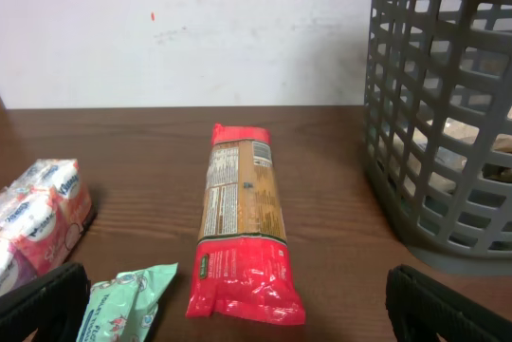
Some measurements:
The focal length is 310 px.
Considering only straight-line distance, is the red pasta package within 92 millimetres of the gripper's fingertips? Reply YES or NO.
NO
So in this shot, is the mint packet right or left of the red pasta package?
left
